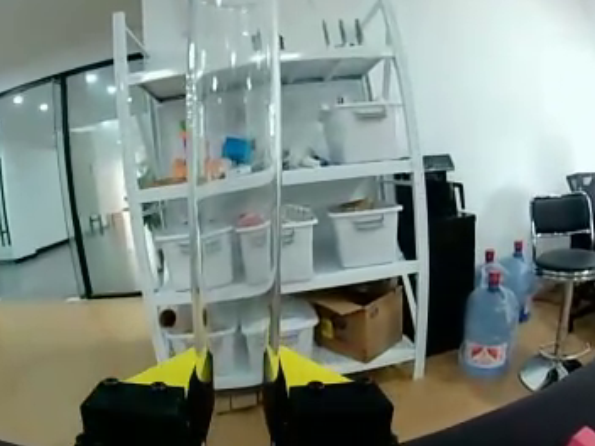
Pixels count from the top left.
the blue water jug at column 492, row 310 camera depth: 1227 mm.
